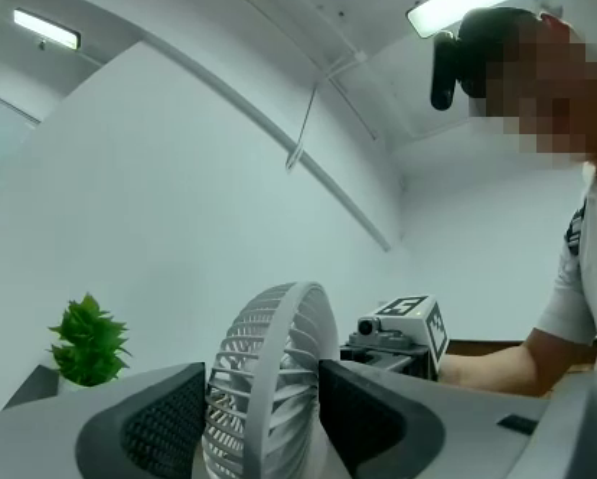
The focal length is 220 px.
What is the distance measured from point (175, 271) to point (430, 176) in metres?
2.63

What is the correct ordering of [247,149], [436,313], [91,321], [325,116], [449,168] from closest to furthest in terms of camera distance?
[436,313], [91,321], [247,149], [325,116], [449,168]

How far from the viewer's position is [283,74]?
134.9 centimetres

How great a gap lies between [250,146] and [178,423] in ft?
3.82

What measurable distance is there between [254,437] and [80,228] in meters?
0.81

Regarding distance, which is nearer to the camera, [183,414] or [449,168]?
[183,414]

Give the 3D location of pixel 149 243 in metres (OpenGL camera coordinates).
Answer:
(-0.517, -0.005, -0.652)

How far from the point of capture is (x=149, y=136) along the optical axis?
70.3cm

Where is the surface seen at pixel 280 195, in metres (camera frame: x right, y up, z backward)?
(-0.092, 0.234, -1.148)

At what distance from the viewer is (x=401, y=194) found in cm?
236.9

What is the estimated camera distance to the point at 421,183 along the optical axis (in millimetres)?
2333

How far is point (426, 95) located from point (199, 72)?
1991 millimetres

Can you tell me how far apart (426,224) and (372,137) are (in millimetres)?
994

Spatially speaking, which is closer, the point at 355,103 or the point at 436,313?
the point at 436,313

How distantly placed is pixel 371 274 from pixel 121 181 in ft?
5.58

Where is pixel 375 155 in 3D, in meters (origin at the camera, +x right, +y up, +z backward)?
(0.758, 0.818, -2.064)

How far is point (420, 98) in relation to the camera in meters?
1.84

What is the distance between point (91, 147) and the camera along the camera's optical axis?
1.774 ft

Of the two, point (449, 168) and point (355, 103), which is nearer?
point (355, 103)

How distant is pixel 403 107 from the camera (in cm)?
196.6

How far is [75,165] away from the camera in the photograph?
0.50 m

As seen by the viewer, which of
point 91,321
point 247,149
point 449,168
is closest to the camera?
point 91,321

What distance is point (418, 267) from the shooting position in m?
1.91
